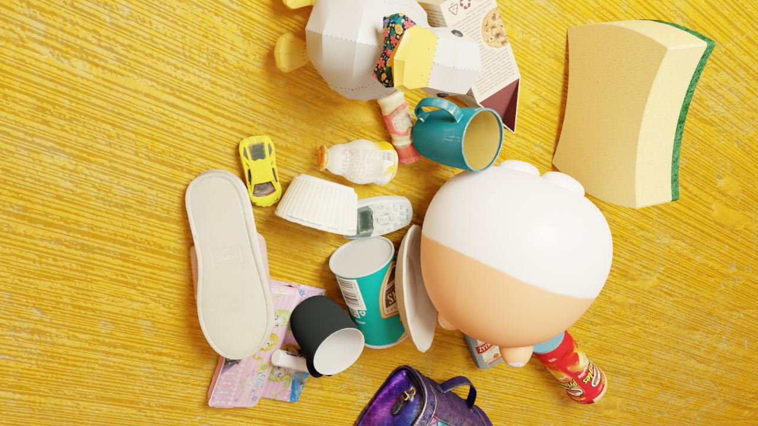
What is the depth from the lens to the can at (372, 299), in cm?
84.0
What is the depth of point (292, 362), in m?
0.87
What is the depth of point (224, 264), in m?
0.73
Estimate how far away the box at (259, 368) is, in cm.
86.9
